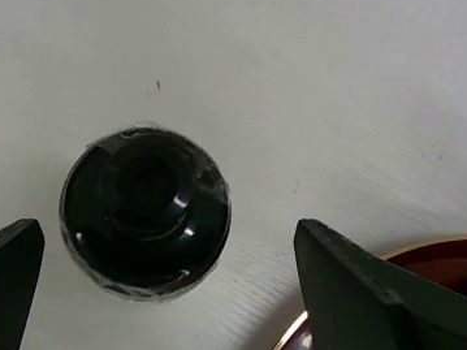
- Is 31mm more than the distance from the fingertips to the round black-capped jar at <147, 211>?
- Yes
